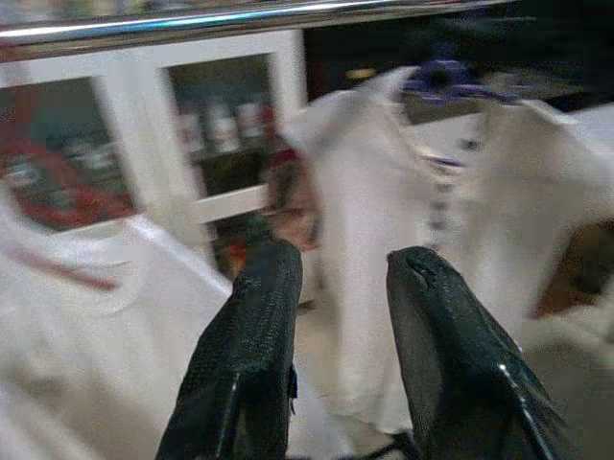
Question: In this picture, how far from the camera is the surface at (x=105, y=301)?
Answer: The depth is 13.1 inches.

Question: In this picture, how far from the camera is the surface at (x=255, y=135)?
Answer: The depth is 38.7 inches.

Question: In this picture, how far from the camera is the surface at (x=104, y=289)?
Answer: The depth is 12.9 inches.

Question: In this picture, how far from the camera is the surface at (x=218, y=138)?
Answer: The depth is 37.7 inches.

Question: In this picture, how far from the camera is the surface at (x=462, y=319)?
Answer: The depth is 2.6 inches.

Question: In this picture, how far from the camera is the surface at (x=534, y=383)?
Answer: The depth is 2.4 inches.

